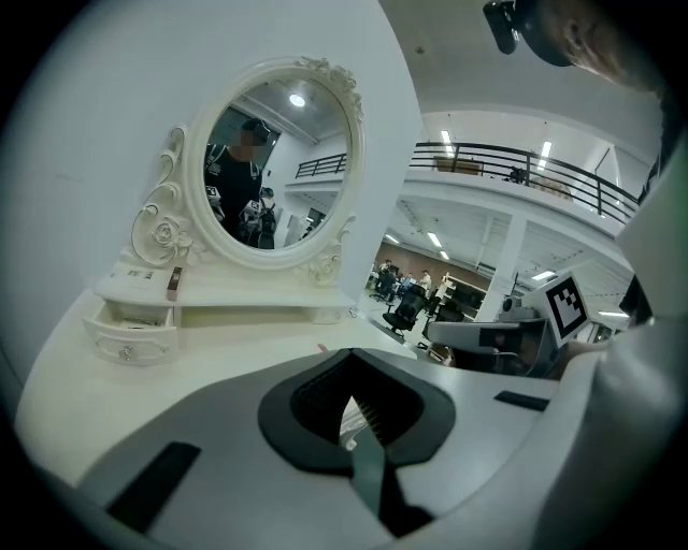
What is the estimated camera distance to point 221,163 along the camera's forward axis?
30.2 centimetres

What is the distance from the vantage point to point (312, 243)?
21.74 inches

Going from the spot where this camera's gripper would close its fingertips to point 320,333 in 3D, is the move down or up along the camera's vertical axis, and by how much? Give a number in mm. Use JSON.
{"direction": "down", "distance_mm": 146}

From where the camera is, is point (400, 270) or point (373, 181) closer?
point (373, 181)

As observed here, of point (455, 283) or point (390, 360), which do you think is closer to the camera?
point (390, 360)

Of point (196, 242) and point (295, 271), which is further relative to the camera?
point (295, 271)

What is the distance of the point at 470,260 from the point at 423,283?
168.0 cm

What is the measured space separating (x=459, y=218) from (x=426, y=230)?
1320mm

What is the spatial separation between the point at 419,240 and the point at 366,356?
4845 millimetres

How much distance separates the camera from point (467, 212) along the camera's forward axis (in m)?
2.358

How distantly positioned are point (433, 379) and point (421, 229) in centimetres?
458.9

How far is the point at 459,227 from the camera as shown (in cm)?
318.1

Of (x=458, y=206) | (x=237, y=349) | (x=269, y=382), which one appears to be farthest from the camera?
(x=458, y=206)

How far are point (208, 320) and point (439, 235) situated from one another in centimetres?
481.7

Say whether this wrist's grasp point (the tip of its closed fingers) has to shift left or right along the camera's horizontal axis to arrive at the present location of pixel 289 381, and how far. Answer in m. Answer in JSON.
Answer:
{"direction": "left", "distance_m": 0.034}

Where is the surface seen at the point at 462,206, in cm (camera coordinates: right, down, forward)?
(194.8, -108.8, 224.6)

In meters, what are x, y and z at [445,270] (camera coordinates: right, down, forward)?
(3.059, -0.066, 4.498)

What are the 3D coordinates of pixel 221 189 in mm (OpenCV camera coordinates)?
(-310, -209, 327)

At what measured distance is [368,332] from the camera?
0.634 meters

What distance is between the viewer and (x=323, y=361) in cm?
8.8

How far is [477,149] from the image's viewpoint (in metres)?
2.036

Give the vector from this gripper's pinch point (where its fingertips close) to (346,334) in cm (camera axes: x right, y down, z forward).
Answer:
(-0.2, 17.1, 45.1)

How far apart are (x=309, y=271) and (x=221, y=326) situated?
0.334 metres

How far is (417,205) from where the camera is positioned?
310.8 cm

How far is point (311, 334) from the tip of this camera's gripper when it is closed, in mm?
413

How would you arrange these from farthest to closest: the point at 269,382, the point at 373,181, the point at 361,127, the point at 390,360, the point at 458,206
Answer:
the point at 458,206 → the point at 373,181 → the point at 361,127 → the point at 390,360 → the point at 269,382

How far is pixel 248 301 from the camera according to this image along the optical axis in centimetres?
35.2
